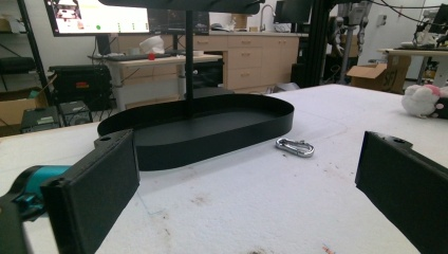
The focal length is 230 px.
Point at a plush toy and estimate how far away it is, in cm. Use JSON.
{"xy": [422, 96], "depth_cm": 40.1}
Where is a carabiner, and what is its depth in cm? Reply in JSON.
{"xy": [299, 148], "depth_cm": 28.6}
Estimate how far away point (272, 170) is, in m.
0.249
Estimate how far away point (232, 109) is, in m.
0.445
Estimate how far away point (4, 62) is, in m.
2.089
